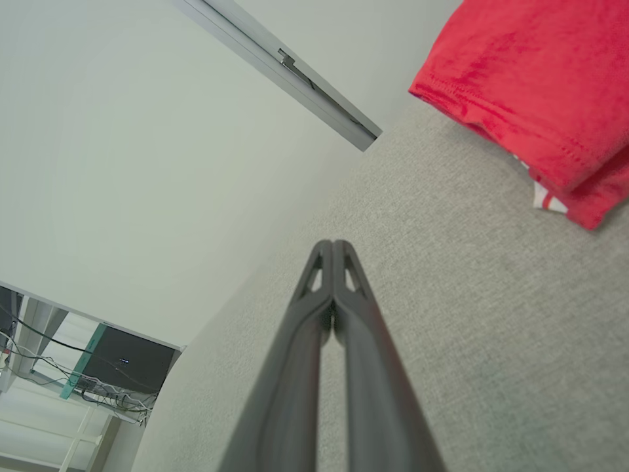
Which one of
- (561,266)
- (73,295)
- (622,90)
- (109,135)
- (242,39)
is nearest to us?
(622,90)

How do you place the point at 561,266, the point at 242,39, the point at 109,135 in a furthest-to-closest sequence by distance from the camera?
the point at 109,135
the point at 242,39
the point at 561,266

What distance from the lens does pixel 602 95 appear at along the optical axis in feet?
0.368

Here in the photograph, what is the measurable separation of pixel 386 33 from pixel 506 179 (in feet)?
1.685

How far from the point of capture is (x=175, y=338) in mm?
1148

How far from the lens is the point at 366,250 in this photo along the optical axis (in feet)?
0.867

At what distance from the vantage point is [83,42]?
0.600 meters

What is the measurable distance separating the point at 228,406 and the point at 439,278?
26.8 centimetres

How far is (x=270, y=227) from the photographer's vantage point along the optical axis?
2.786 feet

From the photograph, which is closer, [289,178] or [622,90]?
[622,90]

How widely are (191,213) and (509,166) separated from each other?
2.524ft

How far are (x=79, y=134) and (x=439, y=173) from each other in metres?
0.780

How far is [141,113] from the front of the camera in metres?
0.678

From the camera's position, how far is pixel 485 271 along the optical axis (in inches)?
6.47

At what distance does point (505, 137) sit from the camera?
0.150 m

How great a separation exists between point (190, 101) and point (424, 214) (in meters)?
0.603

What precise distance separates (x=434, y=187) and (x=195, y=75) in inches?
22.82

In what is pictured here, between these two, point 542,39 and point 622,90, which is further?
point 542,39

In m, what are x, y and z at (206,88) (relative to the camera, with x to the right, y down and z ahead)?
(-0.212, -0.291, 0.646)

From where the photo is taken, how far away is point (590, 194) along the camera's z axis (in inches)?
4.79

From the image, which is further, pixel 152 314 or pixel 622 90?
pixel 152 314

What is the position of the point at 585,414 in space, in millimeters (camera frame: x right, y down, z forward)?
(98, 65, 105)

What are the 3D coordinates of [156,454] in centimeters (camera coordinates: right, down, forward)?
(-22.8, 31.6, 47.1)
